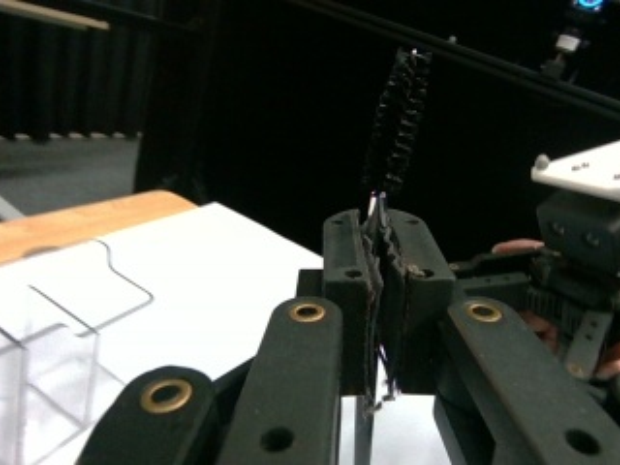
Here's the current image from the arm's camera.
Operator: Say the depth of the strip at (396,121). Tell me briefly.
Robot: Close to 10.0 centimetres.
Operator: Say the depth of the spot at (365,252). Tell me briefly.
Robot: Close to 9.1 centimetres.
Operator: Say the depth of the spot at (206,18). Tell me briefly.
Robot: Close to 131.0 centimetres.
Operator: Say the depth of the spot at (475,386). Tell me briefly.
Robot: Close to 6.1 centimetres.
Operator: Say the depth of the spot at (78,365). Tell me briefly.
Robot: Close to 24.2 centimetres.
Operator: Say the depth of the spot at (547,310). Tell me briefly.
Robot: Close to 21.9 centimetres.
